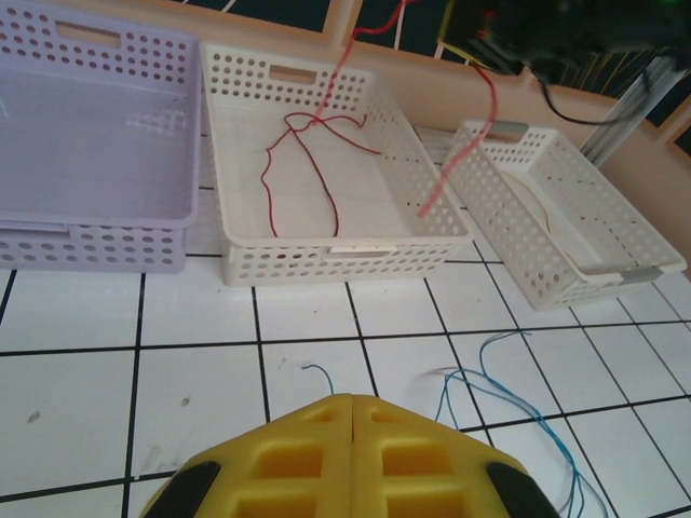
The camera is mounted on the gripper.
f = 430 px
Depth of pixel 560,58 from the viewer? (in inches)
I'd say 12.1in.
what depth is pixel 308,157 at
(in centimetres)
Roughly 57.3cm.
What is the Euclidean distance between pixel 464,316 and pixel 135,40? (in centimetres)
That's roughly 51.4cm.
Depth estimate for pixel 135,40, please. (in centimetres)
I'd say 51.8cm.
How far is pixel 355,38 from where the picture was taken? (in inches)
About 23.5in from the camera.
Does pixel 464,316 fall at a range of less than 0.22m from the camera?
no
